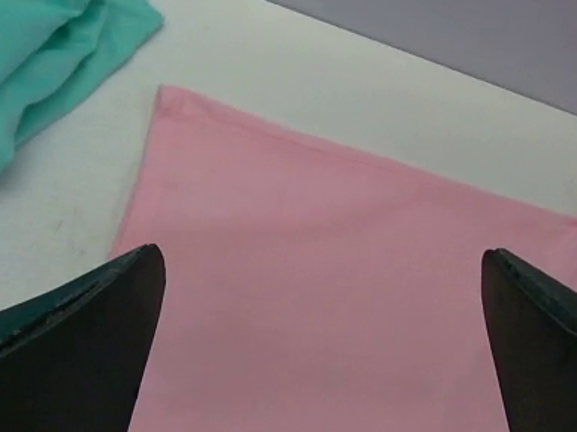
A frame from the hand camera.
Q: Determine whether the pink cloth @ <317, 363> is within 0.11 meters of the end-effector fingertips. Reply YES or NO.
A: NO.
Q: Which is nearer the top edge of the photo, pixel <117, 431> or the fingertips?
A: The fingertips.
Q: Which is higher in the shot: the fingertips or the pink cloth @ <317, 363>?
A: The fingertips.
